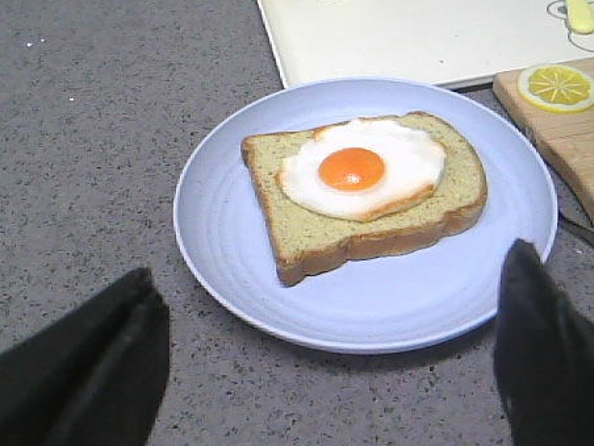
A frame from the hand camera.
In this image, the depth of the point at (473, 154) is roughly 40.4 centimeters.
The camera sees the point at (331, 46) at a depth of 54.4 centimeters.
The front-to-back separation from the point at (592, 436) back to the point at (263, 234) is 31.6 centimeters.
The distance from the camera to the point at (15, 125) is 50.1 centimeters.
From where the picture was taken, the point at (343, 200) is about 37.3 centimeters away.
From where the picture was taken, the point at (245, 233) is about 40.1 centimeters away.
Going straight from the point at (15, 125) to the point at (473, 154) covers 34.0 centimeters.
